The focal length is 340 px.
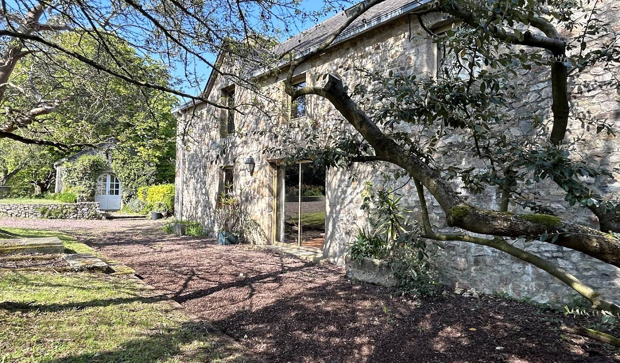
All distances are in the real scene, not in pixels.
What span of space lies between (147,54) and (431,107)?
4.48 meters

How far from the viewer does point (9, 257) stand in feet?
18.2

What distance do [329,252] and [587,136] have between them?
15.2 feet

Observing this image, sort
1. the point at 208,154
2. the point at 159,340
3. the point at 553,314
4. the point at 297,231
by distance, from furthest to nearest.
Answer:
the point at 208,154, the point at 297,231, the point at 553,314, the point at 159,340

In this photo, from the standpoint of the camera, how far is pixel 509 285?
15.1 feet

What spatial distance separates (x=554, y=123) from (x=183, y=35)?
4406 mm

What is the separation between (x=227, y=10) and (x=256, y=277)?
4211 mm

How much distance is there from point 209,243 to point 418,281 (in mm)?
6287

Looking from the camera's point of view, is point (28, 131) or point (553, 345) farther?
point (28, 131)

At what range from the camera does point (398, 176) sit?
312cm

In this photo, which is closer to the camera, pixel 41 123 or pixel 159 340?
pixel 159 340

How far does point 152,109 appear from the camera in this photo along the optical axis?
5.07 metres

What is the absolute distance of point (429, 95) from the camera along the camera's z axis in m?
2.38

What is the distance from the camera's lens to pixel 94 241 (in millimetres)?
9109

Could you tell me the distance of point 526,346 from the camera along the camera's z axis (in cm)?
316

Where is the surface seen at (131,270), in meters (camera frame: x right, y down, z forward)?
(-2.95, 1.47, 5.57)

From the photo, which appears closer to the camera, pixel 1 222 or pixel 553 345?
pixel 553 345

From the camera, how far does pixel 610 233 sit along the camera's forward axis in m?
2.10

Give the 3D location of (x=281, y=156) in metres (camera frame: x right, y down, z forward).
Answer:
(-0.67, -0.58, 7.88)

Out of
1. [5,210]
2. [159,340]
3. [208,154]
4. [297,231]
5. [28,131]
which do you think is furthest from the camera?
[5,210]

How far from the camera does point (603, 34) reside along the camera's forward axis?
4.11 metres

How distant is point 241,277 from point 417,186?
4.10 meters

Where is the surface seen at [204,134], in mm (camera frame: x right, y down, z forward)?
(-3697, -1648, 11852)
